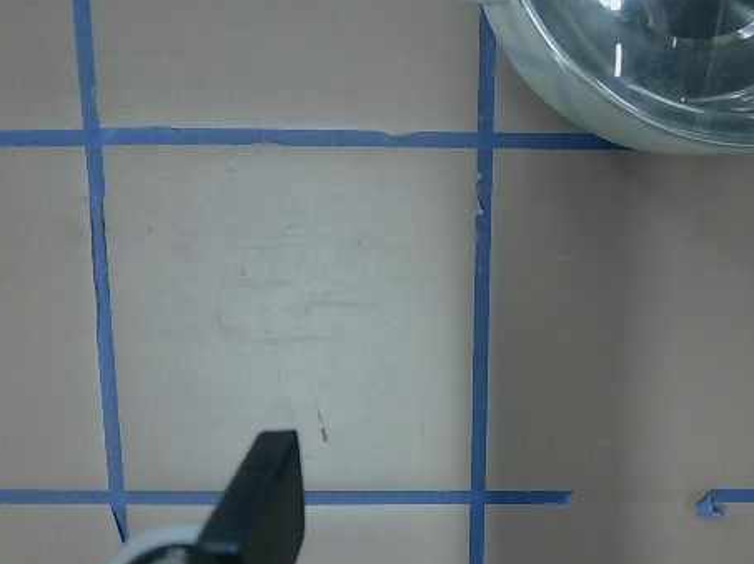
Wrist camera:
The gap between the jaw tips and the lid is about 33.5 cm.
